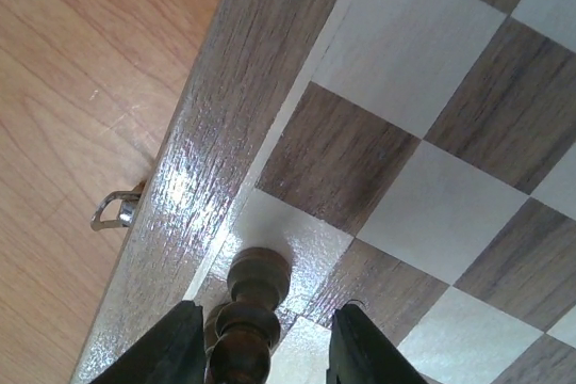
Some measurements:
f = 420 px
- Give the up/down error between the gripper's forward axis and the small metal latch @ 130,198, measured in the wrist camera view.
- 0.010 meters up
- Along the gripper's forward direction, how far do the fingertips have left to the small metal latch @ 130,198?
(A) 0.066 meters
(B) 0.041 meters
(C) 0.015 meters
(D) 0.025 meters
- B
- Relative to my fingertips, how far to the side is the small metal latch @ 130,198?
(A) 0.044 meters left
(B) 0.044 meters right
- A
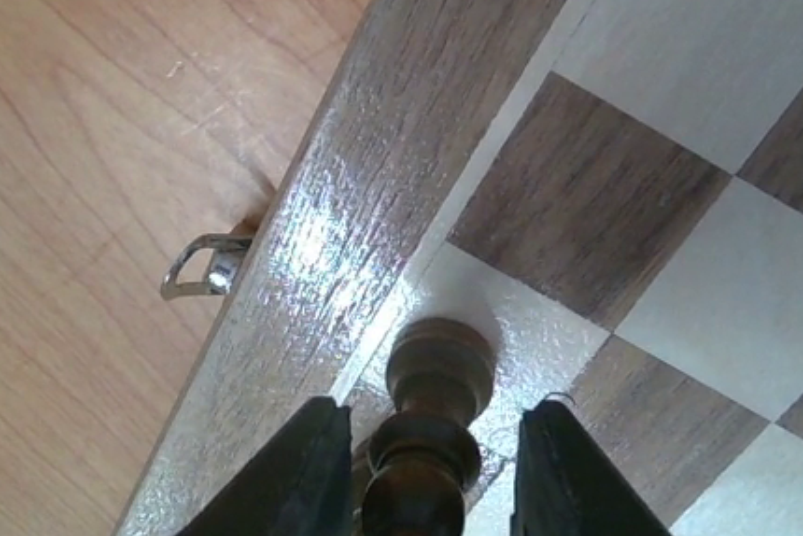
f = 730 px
- Give the up/down error between the gripper's forward axis and the small metal latch @ 230,247, measured in the wrist camera view.
- 0.004 meters up
- Along the gripper's forward direction, how far do the fingertips have left to the small metal latch @ 230,247?
(A) 0.020 meters
(B) 0.042 meters
- B
- Relative to my fingertips, how far to the side is the small metal latch @ 230,247?
(A) 0.038 meters left
(B) 0.038 meters right
- A
